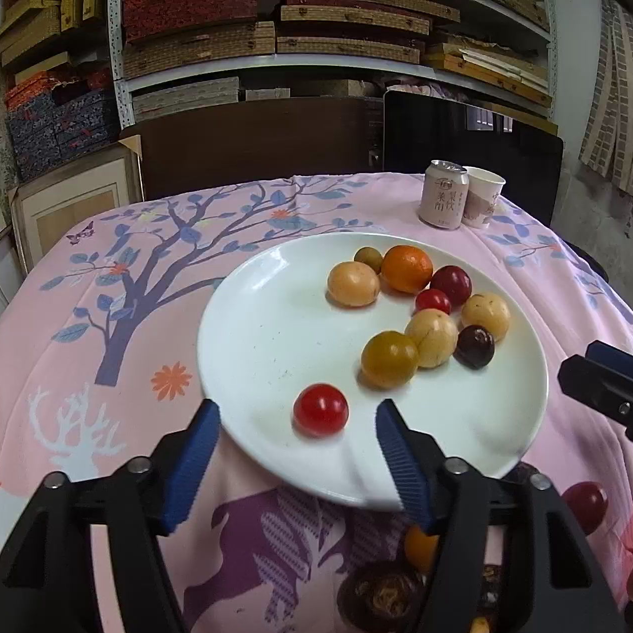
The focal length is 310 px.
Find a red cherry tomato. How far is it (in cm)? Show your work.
Pixel: (319, 409)
Endpoints: (293, 410), (348, 410)
Size in pixels = 348 − 293 = 55 px
Actual size ≈ 3.0 cm
Depth = focal length × actual size / size in pixels = 310 × 3.0 / 55 = 16.9 cm
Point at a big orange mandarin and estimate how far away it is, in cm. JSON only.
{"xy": [407, 269], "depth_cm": 24.8}
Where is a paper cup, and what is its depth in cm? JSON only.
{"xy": [485, 186], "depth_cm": 34.2}
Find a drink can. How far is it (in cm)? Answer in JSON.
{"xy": [444, 197], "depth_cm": 35.3}
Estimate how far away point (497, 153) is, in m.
0.902
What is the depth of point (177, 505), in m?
0.070
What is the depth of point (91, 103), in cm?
73.7
